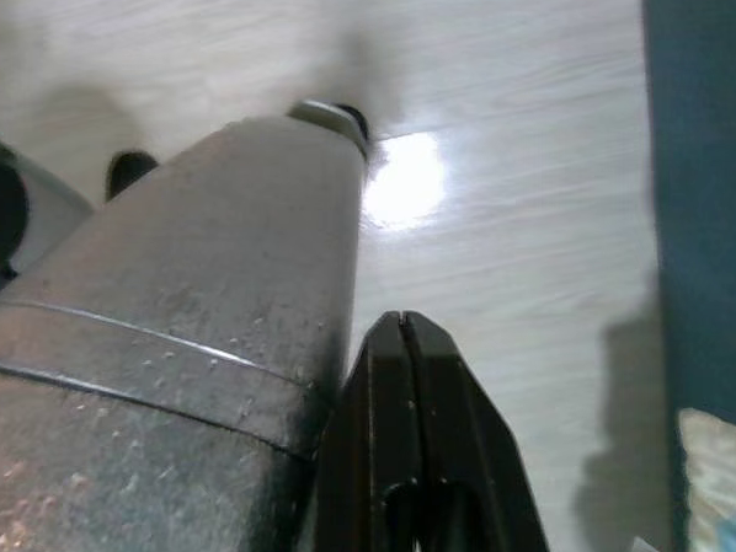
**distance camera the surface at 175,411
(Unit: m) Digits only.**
0.074

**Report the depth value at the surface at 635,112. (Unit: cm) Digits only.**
58.0

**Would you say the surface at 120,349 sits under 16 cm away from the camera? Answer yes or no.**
Yes

